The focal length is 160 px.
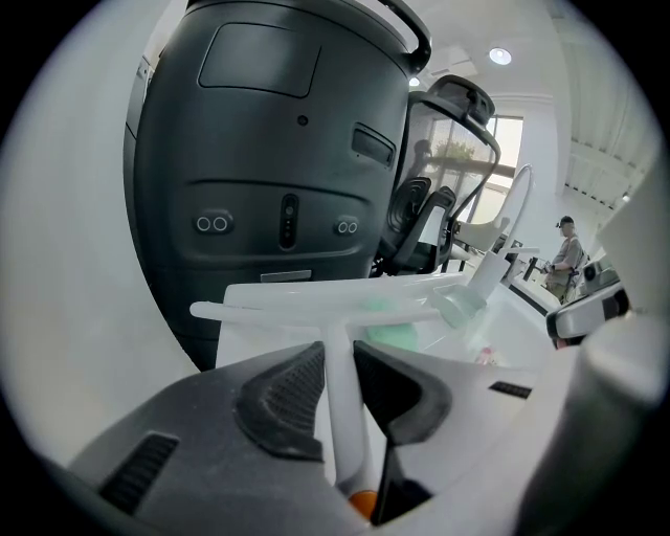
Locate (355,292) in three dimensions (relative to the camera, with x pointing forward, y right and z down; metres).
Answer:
(0.192, 0.024, 0.034)

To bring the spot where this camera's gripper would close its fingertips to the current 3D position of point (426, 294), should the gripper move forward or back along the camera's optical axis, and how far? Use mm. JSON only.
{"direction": "forward", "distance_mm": 130}

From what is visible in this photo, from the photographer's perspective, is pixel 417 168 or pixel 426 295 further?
pixel 417 168

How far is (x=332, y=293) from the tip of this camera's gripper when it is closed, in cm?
7.5

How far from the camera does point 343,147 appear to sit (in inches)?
8.66

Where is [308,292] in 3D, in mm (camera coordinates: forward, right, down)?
(171, -30, 30)

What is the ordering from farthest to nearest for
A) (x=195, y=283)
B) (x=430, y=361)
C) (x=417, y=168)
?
(x=417, y=168) → (x=195, y=283) → (x=430, y=361)

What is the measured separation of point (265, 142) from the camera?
0.557ft

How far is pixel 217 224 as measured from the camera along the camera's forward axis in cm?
19.2

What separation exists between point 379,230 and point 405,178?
320 mm

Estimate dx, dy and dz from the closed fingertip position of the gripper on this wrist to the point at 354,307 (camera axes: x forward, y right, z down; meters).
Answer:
(0.070, 0.014, -0.004)

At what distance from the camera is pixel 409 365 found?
0.07 metres

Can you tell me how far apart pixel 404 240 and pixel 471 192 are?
390 millimetres

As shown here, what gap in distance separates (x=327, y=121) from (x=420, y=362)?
0.29 meters

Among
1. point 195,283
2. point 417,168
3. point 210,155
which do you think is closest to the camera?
point 210,155

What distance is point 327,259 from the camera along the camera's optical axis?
314mm

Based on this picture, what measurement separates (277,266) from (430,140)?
624 mm

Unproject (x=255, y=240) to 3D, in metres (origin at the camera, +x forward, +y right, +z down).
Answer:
(0.229, -0.124, -0.039)

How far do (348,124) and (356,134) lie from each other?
0.02 meters

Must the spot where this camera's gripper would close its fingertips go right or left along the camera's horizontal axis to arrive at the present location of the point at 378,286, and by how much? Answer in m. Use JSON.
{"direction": "right", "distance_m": 0.050}

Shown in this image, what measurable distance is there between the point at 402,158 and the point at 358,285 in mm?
516

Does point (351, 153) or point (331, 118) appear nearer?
point (331, 118)

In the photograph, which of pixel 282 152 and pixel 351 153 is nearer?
pixel 282 152

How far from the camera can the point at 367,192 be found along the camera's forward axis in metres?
0.29

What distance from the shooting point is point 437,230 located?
573 mm

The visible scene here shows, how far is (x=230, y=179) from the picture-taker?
174 millimetres

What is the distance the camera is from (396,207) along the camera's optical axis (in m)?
0.60
